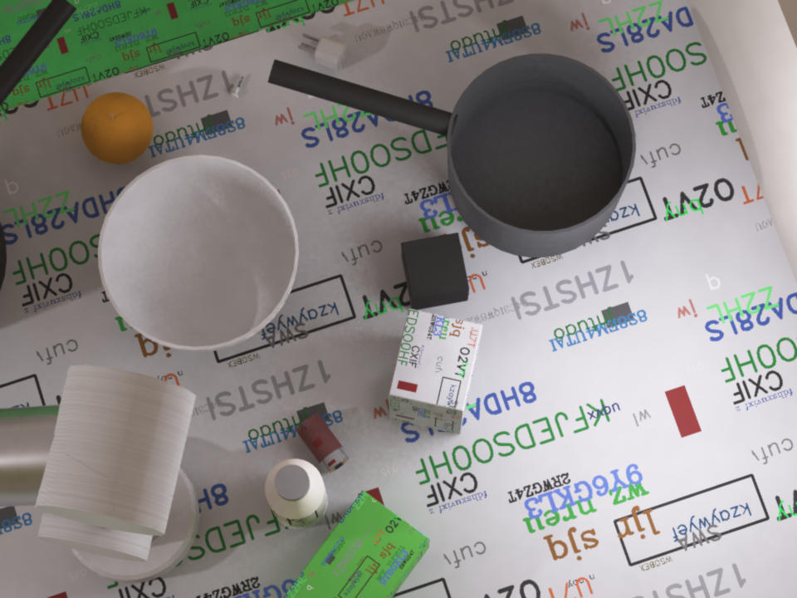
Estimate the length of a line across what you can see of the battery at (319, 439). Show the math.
Physical span ≈ 5.3 cm
Edges: (305, 420), (339, 467)
Span in the image = √((339 − 305)² + (467 − 420)²) = 58 px
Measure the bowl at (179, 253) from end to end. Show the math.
Physical span ≈ 18.0 cm
Edges: (98, 253), (298, 253)
Span in the image = 298 − 98 = 200 px
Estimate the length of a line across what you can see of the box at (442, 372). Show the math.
Physical span ≈ 6.7 cm
Edges: (396, 362), (471, 379)
Span in the image = √((471 − 396)² + (379 − 362)²) = 77 px
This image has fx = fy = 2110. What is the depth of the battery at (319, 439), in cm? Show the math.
Depth = focal length × physical span / span in the image = 2110 × 5.3 / 58 = 192.8 cm
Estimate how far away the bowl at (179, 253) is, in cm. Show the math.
Depth = focal length × physical span / span in the image = 2110 × 18.0 / 200 = 189.9 cm
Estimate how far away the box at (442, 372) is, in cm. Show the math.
Depth = focal length × physical span / span in the image = 2110 × 6.7 / 77 = 183.6 cm
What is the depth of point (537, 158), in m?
1.985
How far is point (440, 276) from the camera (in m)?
1.909
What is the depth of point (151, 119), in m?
1.963
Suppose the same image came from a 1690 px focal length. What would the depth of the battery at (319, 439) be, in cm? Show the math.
Depth = focal length × physical span / span in the image = 1690 × 5.3 / 58 = 154.4 cm
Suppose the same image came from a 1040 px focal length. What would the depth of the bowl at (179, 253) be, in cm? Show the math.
Depth = focal length × physical span / span in the image = 1040 × 18.0 / 200 = 93.6 cm
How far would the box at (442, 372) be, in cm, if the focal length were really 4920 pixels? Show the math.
Depth = focal length × physical span / span in the image = 4920 × 6.7 / 77 = 428.1 cm
